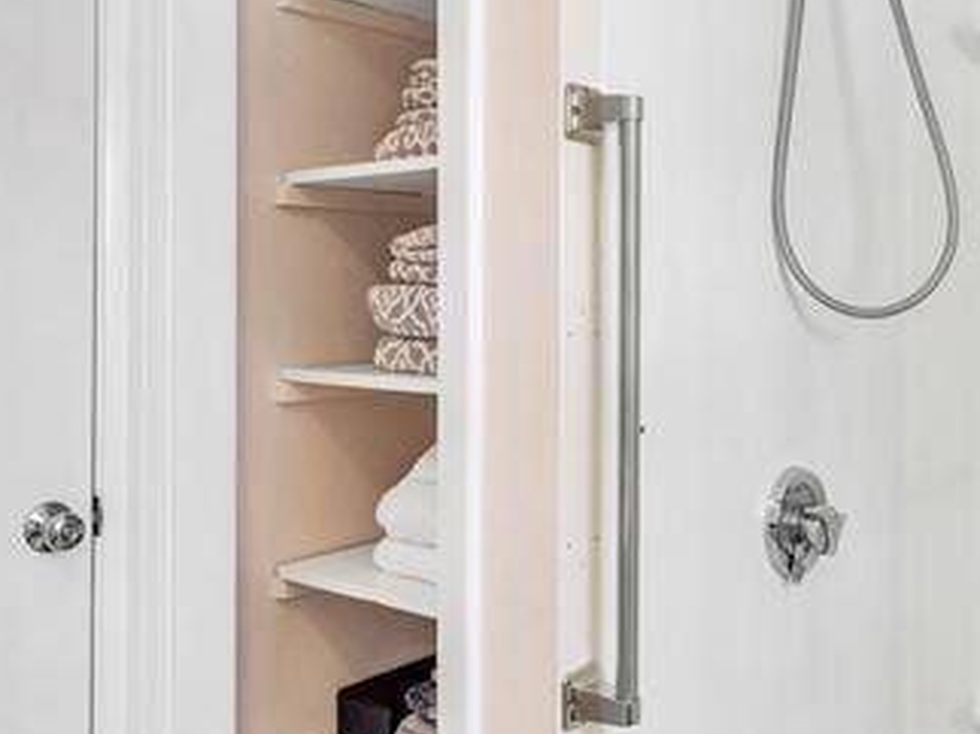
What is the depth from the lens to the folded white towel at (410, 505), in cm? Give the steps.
Edge pixels: (418, 462), (418, 545)
True size parallel to the image plane ≈ 12.7 cm
Size in the image = 545 - 462 = 83 px
Focal length ≈ 1160 px
Depth = focal length * true size / size in the image = 1160 * 12.7 / 83 = 177.5 cm
